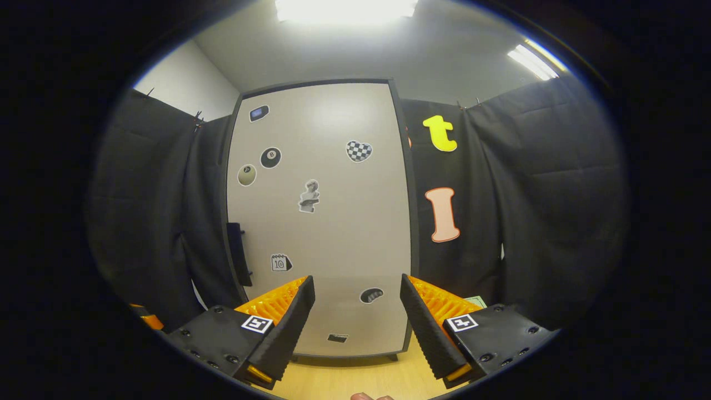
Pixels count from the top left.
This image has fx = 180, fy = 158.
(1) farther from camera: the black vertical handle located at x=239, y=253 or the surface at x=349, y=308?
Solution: The surface at x=349, y=308.
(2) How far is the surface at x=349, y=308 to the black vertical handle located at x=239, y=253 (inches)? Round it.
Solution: Roughly 10 inches.
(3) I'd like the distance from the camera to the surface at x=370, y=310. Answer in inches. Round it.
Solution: Roughly 12 inches.
